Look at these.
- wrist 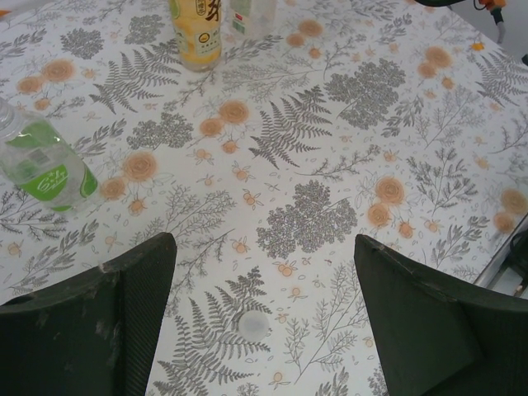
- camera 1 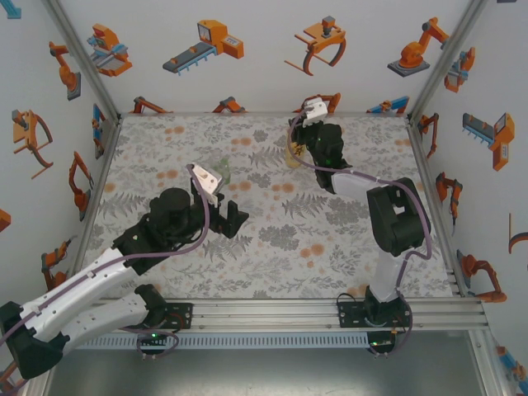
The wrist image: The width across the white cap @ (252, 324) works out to 0.03 m.
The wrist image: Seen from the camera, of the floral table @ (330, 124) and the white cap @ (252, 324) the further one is the floral table.
